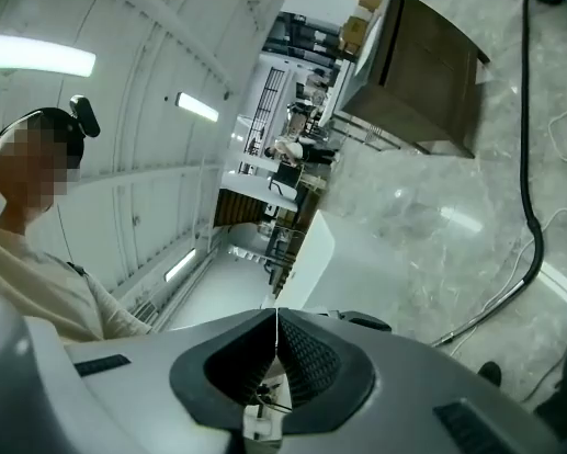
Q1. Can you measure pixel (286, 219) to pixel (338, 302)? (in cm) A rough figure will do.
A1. They're about 374 centimeters apart.

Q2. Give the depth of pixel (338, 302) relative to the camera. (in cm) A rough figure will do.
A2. Approximately 99 centimeters.

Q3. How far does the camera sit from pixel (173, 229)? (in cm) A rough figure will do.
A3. 326 centimeters, roughly.

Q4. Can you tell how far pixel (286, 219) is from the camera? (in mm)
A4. I'd say 4658 millimeters.

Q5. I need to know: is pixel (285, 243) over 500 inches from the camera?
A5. no

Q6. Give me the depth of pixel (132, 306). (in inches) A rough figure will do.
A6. 88 inches.

